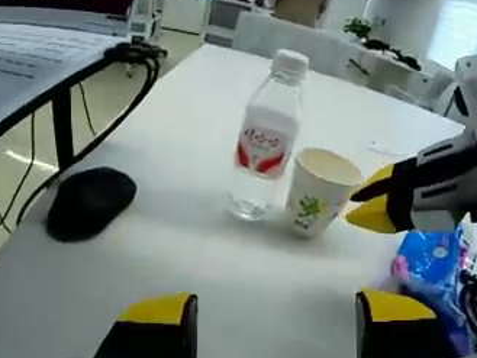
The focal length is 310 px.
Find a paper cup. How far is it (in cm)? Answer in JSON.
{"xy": [319, 190], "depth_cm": 28.9}
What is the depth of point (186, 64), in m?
0.766
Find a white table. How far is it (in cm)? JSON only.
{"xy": [239, 294], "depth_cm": 23.7}
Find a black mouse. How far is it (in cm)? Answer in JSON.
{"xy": [90, 202], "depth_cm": 23.8}
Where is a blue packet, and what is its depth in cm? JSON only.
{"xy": [431, 258], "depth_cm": 29.3}
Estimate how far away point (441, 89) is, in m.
2.456
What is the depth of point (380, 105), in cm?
98.1
